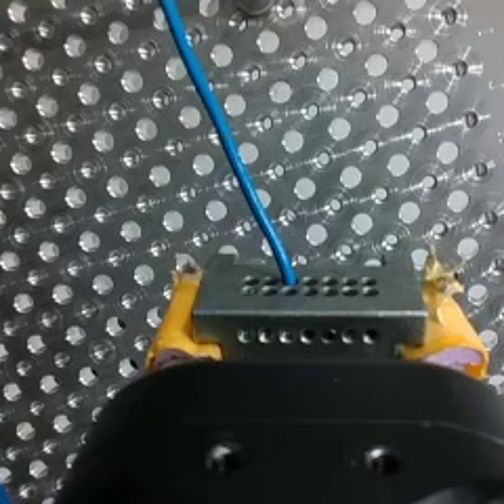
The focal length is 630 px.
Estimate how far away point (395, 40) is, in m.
0.25
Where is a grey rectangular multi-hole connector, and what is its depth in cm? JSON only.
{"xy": [349, 313], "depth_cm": 12.2}
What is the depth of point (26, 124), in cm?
27.7
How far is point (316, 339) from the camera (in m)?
0.12
